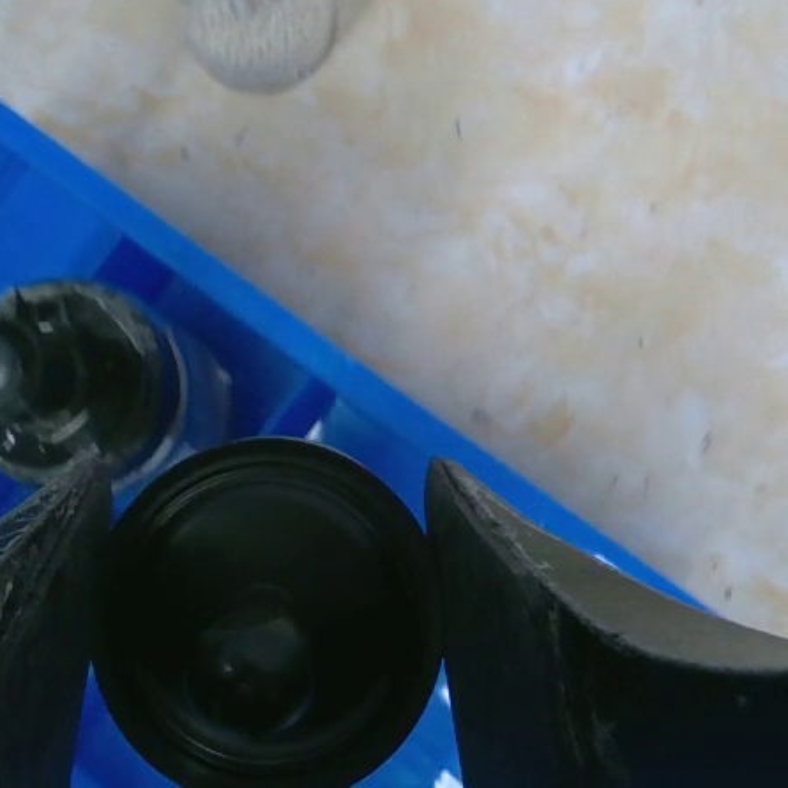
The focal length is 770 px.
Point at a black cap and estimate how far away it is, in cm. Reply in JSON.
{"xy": [269, 638], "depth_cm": 11.2}
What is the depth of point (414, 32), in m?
0.32
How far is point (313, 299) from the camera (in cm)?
31.4
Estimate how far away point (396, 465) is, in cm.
29.3
